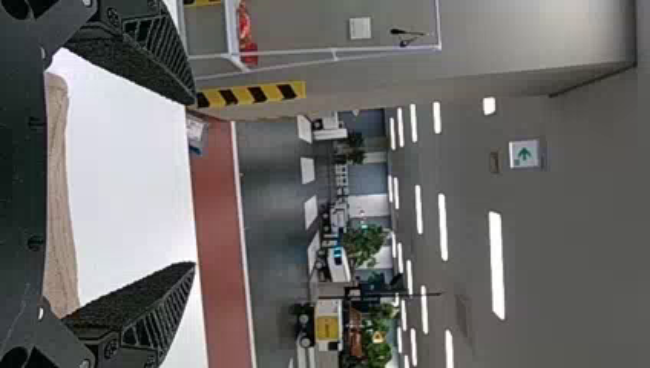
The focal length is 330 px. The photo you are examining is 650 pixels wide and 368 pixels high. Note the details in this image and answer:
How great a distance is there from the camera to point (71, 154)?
1.054ft

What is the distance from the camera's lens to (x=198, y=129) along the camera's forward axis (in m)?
2.046

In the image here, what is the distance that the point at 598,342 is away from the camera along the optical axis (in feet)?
7.686

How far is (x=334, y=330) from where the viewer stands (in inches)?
202.14

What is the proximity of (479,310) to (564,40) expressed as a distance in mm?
3961

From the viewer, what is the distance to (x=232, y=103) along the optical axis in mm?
2143

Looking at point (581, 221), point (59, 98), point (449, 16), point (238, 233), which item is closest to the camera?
point (59, 98)

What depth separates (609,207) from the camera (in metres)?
2.160

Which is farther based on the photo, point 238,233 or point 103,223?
point 238,233

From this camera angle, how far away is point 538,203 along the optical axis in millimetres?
2992

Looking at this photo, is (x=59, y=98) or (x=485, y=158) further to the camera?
(x=485, y=158)

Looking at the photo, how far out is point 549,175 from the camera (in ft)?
9.191

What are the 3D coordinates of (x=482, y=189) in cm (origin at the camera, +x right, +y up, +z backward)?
(205.7, -8.9, -433.6)

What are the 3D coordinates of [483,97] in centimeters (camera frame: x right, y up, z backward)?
(125.5, 67.5, -261.6)

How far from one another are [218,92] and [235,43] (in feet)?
1.414

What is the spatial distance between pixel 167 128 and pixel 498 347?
4.795 m

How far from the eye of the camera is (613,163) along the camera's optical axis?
2093mm

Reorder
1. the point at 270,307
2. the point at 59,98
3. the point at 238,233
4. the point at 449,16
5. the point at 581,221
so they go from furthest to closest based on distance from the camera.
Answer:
the point at 270,307
the point at 238,233
the point at 581,221
the point at 449,16
the point at 59,98

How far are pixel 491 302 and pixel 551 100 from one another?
8.940 ft

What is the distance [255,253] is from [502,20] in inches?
118.57

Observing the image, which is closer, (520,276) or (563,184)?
(563,184)

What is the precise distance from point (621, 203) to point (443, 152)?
4.032 m

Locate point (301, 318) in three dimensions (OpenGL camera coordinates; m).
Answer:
(-0.380, -2.153, -5.255)
